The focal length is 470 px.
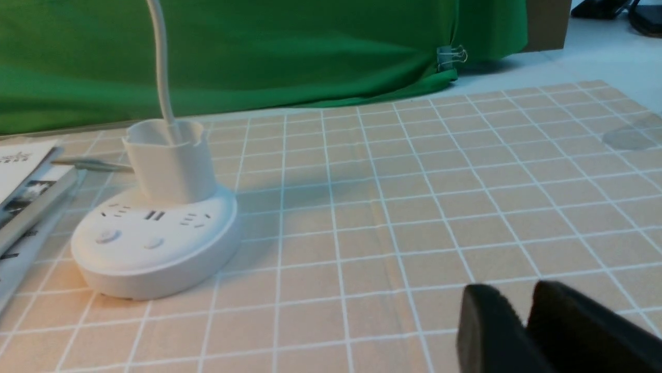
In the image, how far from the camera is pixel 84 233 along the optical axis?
378 millimetres

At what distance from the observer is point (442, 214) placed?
1.318ft

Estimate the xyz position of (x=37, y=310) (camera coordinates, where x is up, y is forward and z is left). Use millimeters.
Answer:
(-91, 352, 217)

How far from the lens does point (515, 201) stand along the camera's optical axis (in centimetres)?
40.6

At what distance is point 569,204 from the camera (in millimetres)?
396

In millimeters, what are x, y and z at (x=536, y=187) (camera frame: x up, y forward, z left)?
(-1, 419, -183)

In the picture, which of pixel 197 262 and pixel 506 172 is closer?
pixel 197 262

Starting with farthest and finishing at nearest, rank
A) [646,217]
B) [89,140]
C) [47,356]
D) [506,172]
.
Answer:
[89,140]
[506,172]
[646,217]
[47,356]

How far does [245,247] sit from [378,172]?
6.07 inches

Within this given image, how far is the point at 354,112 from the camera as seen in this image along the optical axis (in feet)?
1.92

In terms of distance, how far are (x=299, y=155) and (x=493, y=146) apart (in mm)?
204

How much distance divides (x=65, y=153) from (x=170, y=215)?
251 mm

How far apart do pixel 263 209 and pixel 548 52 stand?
499mm

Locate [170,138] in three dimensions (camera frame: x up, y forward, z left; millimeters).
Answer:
(40, 395, 133)

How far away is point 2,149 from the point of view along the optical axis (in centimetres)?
49.4

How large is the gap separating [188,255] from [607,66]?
581 mm

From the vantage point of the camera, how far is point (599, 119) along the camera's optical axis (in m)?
0.51

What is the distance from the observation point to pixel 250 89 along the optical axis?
61.5cm

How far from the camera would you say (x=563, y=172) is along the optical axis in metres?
0.43

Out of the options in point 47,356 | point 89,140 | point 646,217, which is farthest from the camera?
point 89,140

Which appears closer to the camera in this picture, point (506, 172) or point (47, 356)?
point (47, 356)

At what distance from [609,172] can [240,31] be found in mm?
432

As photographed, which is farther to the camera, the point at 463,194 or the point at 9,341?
the point at 463,194
